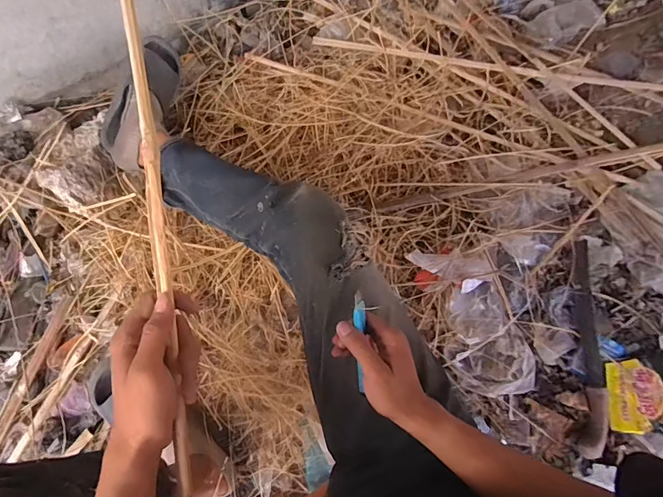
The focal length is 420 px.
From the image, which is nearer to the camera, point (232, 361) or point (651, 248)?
point (232, 361)

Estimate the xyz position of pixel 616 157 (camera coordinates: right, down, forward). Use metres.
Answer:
(0.591, -0.191, 0.966)

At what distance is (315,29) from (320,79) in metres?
0.177

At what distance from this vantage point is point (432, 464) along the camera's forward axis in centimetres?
48.0

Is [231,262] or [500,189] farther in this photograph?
[500,189]

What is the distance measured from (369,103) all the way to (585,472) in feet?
2.719

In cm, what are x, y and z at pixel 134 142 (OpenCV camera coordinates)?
(-39.5, -21.0, 79.2)

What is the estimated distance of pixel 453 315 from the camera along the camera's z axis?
847 millimetres

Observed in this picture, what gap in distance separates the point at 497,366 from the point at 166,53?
93.6cm

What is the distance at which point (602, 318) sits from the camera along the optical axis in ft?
2.866

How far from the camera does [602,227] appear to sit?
924 mm

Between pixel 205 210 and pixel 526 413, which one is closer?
pixel 205 210

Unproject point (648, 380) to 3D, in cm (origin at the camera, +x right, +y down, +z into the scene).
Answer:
(56.2, 23.8, 82.4)

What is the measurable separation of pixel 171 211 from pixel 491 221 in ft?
2.191

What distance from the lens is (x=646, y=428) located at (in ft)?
2.616

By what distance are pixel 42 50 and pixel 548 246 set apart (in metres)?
1.130

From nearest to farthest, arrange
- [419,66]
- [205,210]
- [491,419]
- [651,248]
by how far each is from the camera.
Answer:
1. [205,210]
2. [491,419]
3. [651,248]
4. [419,66]

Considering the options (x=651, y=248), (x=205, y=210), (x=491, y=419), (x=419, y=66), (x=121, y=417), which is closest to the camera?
(x=121, y=417)

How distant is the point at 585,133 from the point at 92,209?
1.069 m

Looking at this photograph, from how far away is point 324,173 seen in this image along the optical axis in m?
0.902

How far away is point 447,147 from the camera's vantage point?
94.5 cm

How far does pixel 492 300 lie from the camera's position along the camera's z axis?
848mm

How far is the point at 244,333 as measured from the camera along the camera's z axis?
799mm
